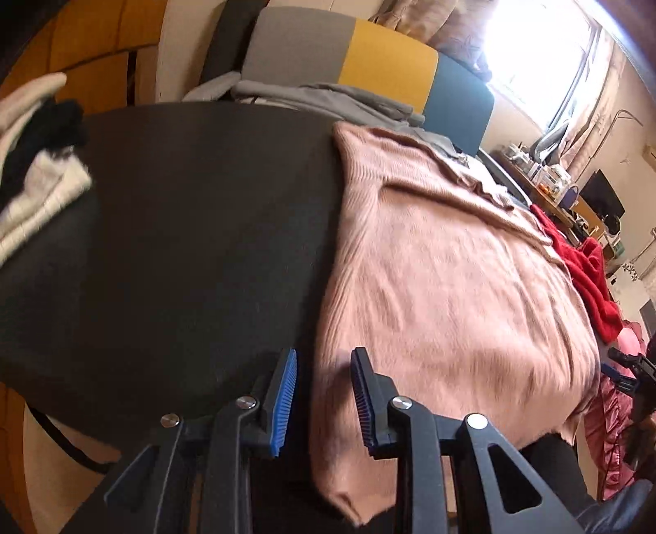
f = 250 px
As for the surface at (x=373, y=89) and the surface at (x=285, y=174), the farther away is the surface at (x=373, y=89).
The depth at the surface at (x=149, y=201) is 18 centimeters.
Comparing the surface at (x=478, y=365) with the surface at (x=392, y=494), the object at greater depth is the surface at (x=478, y=365).
Of the surface at (x=187, y=214) and the surface at (x=308, y=388), nearest the camera position is the surface at (x=308, y=388).
In the real scene, the surface at (x=149, y=201) and the surface at (x=308, y=388) are separated by 20 centimeters, point to point.
